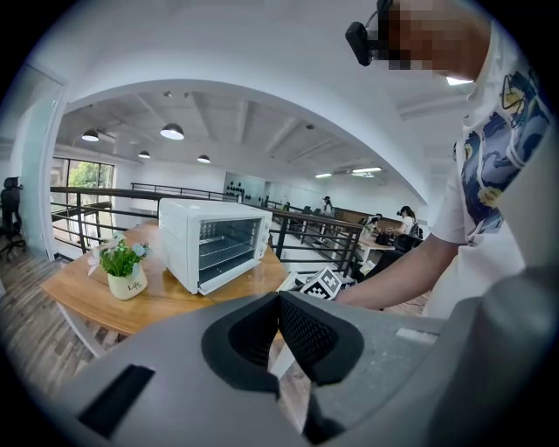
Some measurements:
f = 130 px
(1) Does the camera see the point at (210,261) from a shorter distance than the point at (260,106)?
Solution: yes
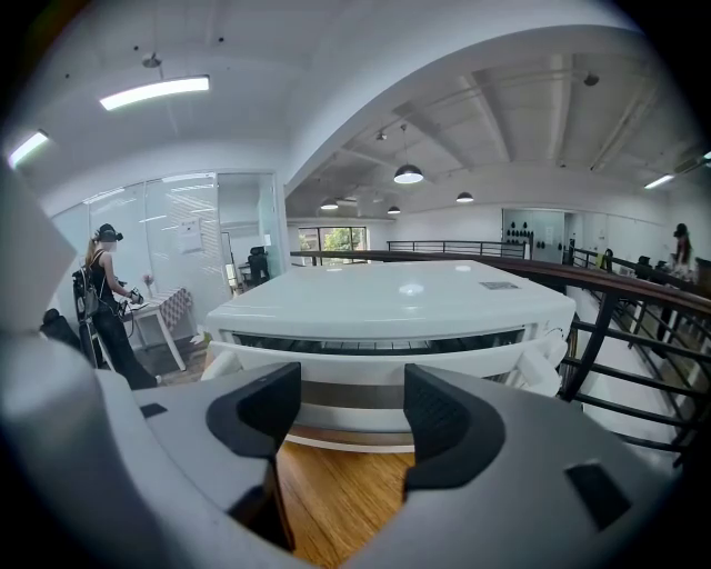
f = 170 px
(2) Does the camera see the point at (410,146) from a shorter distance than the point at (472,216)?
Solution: yes
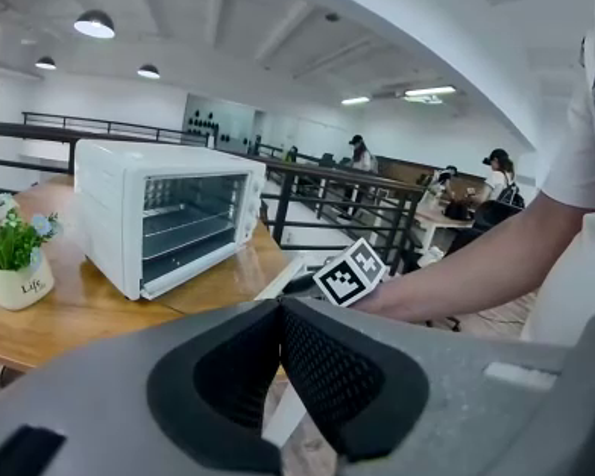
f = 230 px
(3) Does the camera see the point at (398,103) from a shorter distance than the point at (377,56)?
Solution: no
